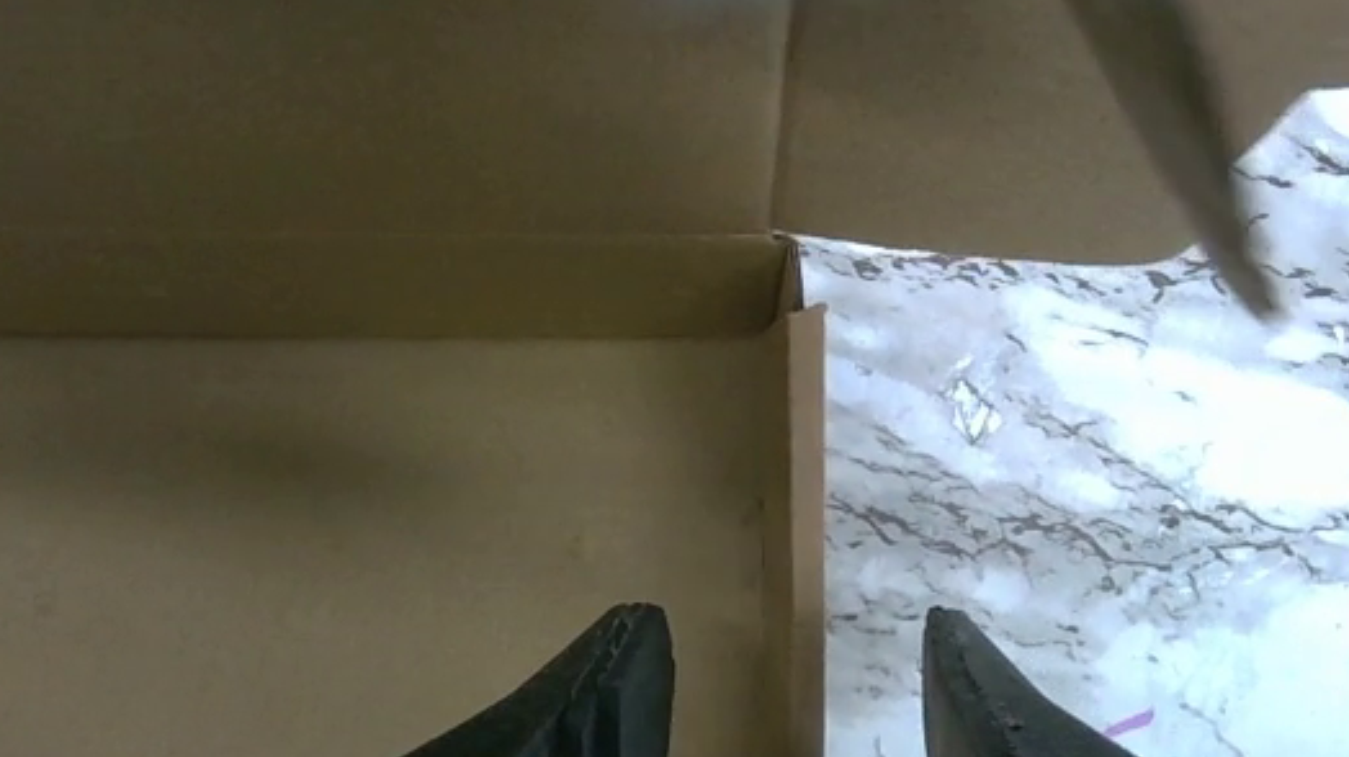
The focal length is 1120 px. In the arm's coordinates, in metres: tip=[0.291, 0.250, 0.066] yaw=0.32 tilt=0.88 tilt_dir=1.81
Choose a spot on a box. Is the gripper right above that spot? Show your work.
Box: pixel (284, 341)
Spot straight below the gripper: (792, 629)
Offset right in the image: about -0.085 m
Offset up in the image: about 0.046 m
Image right, in the arm's axes = (cos(yaw), sin(yaw)) = (cos(0.32), sin(0.32)) = (0.949, 0.315)
Image up, in the arm's axes = (-sin(yaw), cos(yaw)) = (-0.315, 0.949)
Move = offset right * image right + offset up * image up = -0.085 * (0.949, 0.315) + 0.046 * (-0.315, 0.949) = (-0.095, 0.017) m
Goal = tip + move = (0.291, 0.250) + (-0.095, 0.017) = (0.196, 0.267) m
Distance to move = sqrt((-0.095)^2 + 0.017^2) = 0.097 m
Lined up (within 0.02 m)? 0.097 >= 0.02, so no
